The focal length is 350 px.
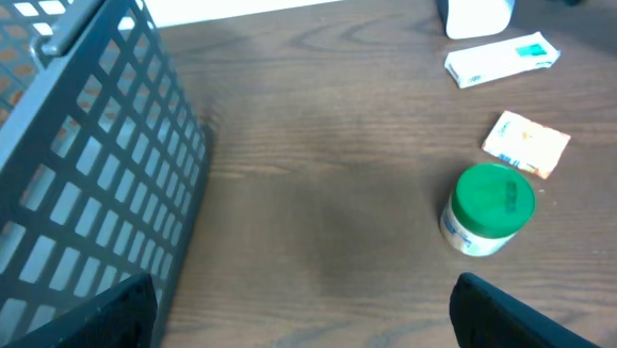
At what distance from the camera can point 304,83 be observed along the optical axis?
0.52 meters

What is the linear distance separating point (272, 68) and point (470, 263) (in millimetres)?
392

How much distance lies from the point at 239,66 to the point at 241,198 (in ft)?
0.79

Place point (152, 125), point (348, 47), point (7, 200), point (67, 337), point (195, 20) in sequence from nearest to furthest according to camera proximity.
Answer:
point (67, 337) < point (7, 200) < point (152, 125) < point (348, 47) < point (195, 20)

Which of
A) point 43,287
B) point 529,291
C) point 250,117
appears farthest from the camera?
point 250,117

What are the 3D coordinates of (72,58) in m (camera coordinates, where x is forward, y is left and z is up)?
(0.196, 0.137, 0.067)

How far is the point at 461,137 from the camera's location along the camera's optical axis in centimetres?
43.9

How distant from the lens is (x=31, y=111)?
0.17 m

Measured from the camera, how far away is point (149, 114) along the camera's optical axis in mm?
304

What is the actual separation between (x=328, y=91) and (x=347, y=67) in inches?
2.10

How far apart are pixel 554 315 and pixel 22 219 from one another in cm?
43.2

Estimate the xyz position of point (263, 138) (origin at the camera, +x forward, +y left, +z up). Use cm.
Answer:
(48.5, 6.3, 5.0)

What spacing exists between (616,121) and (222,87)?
52.9 cm

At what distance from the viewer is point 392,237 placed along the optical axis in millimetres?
391

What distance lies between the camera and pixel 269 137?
0.48 m

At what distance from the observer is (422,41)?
1.737ft

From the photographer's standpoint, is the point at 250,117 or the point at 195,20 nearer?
the point at 250,117

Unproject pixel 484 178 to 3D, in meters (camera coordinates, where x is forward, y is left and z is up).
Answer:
(0.320, -0.162, -0.004)

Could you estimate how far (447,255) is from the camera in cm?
37.2

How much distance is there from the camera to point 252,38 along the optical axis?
592 mm

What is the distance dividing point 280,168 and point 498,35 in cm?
37.7

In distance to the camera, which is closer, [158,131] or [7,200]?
[7,200]

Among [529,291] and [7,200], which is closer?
[7,200]
